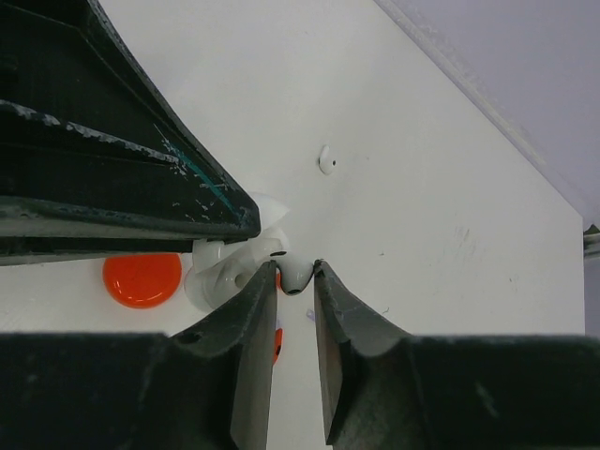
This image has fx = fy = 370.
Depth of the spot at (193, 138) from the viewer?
It's 11.8cm away.
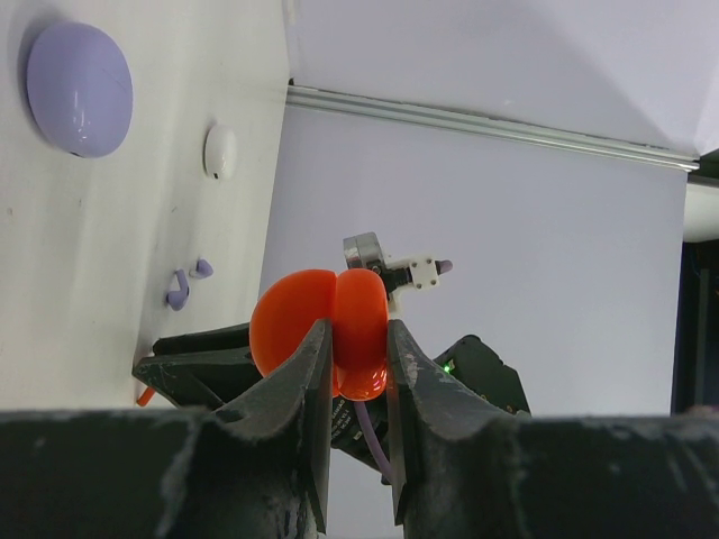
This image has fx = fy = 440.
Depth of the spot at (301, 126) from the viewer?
It's 90.5cm away.
